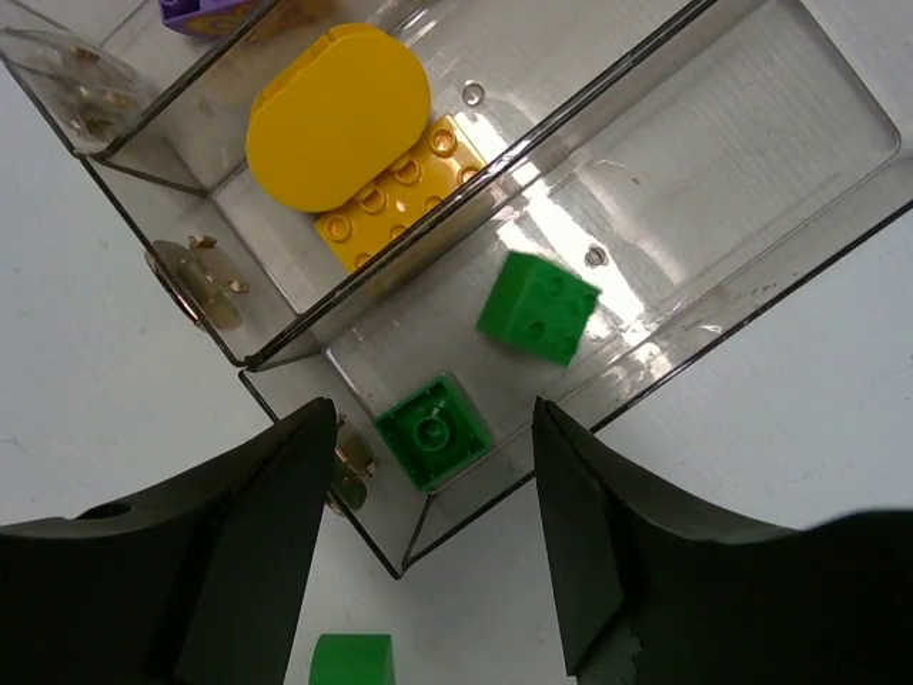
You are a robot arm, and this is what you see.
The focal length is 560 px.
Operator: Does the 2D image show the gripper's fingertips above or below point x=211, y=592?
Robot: above
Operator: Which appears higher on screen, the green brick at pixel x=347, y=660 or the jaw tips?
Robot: the jaw tips
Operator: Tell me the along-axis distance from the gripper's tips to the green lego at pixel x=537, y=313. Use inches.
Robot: roughly 1.9 inches
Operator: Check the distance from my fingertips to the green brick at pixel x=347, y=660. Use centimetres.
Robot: roughly 14.4 centimetres
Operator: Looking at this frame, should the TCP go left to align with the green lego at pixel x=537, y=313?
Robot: no
